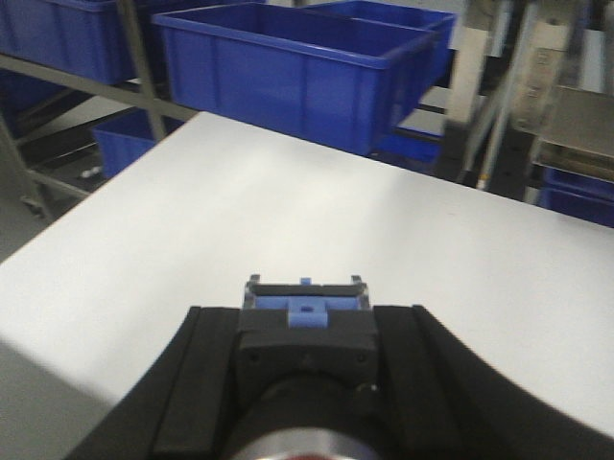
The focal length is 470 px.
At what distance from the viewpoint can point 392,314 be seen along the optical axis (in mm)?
109

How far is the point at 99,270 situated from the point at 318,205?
0.297 m

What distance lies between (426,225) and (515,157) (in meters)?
0.243

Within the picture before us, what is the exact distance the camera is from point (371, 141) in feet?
2.748

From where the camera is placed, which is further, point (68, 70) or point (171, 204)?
point (68, 70)

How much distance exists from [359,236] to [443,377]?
1.781 feet

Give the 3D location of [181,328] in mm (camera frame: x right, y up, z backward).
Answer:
(-27, -25, -105)

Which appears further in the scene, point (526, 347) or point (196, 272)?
point (196, 272)

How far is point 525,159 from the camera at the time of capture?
76.4 cm

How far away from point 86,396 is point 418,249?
409mm

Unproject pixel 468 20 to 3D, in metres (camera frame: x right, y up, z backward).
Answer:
(0.222, 0.263, -0.651)

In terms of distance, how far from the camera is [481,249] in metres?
0.605

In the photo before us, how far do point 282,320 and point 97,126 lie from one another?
156.0 cm

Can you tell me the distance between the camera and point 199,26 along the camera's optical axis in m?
0.867

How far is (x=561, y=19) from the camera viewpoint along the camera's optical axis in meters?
0.621

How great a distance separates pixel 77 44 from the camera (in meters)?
1.052

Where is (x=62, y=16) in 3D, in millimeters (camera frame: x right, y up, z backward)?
(-520, 423, -1027)

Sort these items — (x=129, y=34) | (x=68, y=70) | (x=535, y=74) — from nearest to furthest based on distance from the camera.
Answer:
1. (x=535, y=74)
2. (x=129, y=34)
3. (x=68, y=70)

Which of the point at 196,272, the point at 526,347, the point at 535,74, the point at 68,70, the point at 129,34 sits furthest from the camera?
the point at 68,70

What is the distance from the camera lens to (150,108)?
1063 mm

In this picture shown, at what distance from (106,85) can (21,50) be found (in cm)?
28.6

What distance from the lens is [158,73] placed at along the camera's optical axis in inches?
40.75
